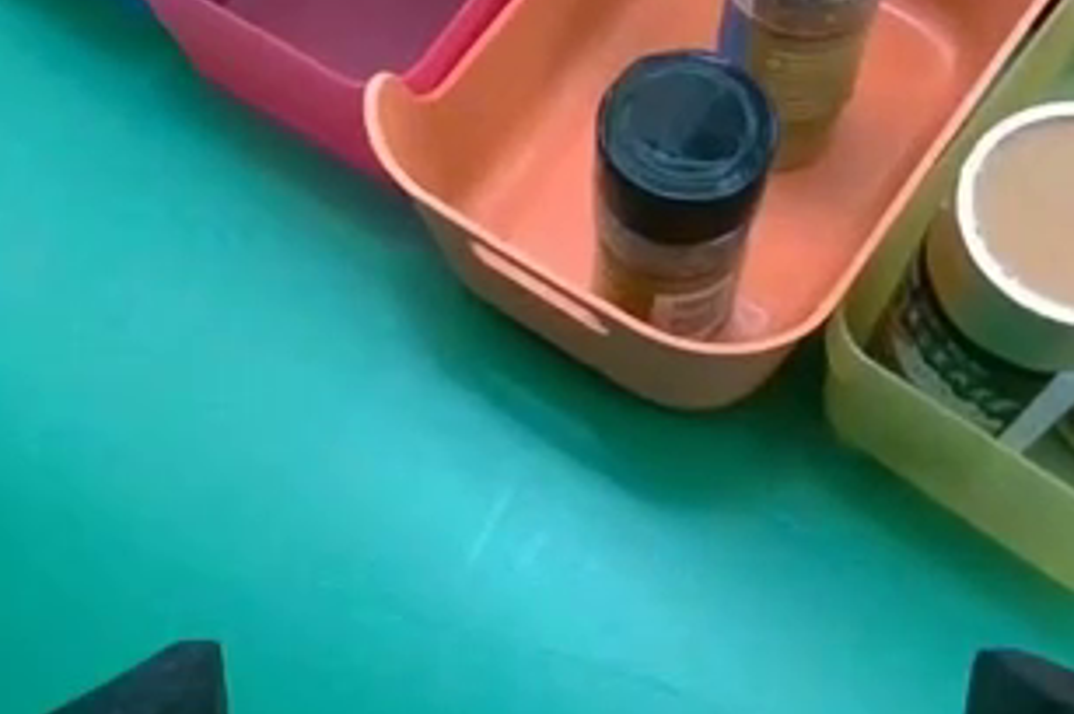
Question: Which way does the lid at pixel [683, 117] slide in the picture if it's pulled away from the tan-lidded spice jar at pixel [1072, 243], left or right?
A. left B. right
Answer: A.

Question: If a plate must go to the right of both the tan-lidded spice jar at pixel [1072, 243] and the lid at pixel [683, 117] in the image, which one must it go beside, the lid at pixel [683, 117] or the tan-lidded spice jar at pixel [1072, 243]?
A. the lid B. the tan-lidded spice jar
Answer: B.

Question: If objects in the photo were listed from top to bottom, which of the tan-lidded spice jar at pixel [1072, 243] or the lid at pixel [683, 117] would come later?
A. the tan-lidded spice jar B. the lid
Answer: A.

